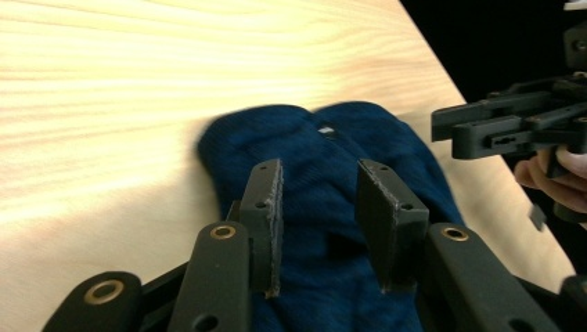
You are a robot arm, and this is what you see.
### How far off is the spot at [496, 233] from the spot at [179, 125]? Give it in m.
0.311

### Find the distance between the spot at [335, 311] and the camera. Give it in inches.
4.1

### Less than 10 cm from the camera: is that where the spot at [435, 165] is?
no

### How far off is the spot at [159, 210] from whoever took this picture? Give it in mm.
126

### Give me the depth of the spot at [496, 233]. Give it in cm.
29.7

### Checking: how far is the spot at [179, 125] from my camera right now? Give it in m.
0.149

